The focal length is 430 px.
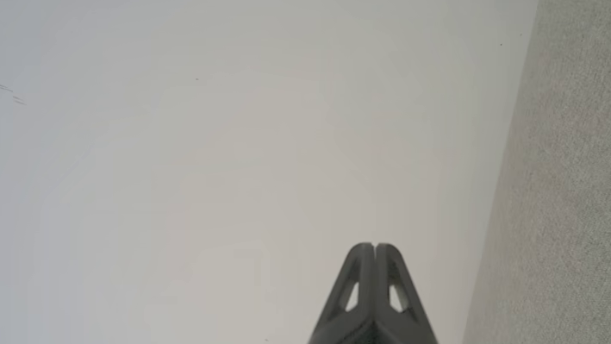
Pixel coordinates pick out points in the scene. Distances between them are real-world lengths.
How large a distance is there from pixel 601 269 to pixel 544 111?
0.404 ft

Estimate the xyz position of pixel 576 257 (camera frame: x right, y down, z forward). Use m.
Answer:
(0.150, 0.048, 0.216)

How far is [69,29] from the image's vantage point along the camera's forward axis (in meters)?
0.535

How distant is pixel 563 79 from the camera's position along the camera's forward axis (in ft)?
0.803

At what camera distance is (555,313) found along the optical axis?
0.787 feet

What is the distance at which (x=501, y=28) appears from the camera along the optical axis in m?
0.495

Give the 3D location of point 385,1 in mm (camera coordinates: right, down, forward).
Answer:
(95, -202, 498)

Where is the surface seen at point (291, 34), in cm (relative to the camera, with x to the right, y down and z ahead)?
(-1.5, -16.4, 51.8)

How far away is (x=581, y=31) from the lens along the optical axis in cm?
22.5

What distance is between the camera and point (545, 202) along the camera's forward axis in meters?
0.260

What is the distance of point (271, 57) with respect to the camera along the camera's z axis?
0.528 meters

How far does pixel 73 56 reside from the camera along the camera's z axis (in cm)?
54.5

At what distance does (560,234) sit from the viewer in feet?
0.780
